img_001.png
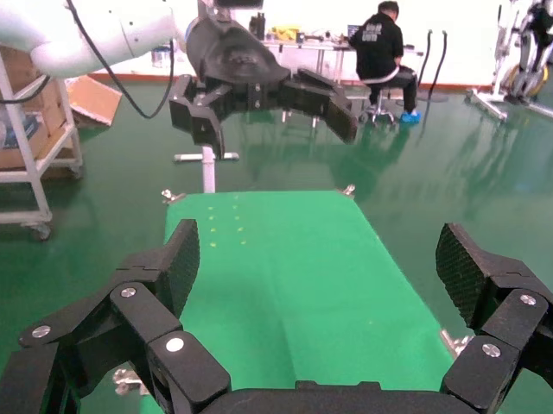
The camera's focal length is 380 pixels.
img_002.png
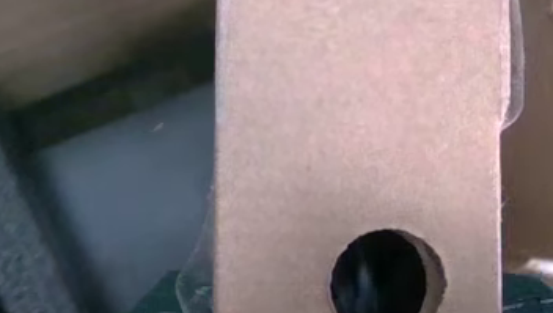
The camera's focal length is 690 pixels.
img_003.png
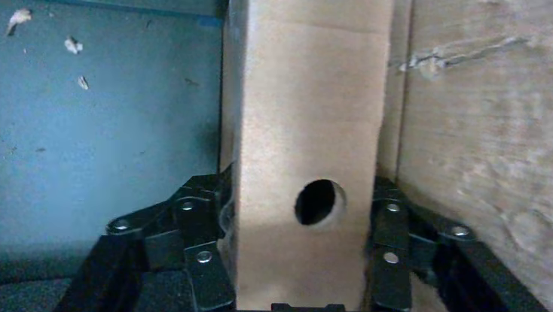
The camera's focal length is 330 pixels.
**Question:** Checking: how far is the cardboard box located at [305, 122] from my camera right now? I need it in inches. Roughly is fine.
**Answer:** 4 in.

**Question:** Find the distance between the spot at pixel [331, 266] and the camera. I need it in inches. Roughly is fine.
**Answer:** 5 in.

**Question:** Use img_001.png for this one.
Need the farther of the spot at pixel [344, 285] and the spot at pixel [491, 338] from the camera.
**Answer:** The spot at pixel [344, 285].

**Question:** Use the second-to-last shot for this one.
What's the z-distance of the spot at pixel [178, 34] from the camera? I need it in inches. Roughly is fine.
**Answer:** 23 in.

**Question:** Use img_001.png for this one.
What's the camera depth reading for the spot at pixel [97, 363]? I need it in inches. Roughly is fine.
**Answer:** 4 in.

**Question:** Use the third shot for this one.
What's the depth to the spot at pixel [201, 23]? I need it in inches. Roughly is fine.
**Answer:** 9 in.

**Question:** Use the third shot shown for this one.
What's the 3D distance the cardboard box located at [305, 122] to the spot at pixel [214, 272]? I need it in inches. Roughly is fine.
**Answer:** 2 in.

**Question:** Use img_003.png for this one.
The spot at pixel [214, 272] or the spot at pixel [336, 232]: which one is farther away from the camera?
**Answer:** The spot at pixel [336, 232].

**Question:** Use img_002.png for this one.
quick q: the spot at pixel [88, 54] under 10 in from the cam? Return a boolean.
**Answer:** False

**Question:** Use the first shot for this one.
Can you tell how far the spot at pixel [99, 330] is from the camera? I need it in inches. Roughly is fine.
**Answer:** 4 in.

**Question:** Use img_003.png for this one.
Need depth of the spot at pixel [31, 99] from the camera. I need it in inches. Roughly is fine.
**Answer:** 9 in.

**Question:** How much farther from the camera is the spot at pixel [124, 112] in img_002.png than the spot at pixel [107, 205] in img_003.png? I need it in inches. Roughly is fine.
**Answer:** 14 in.

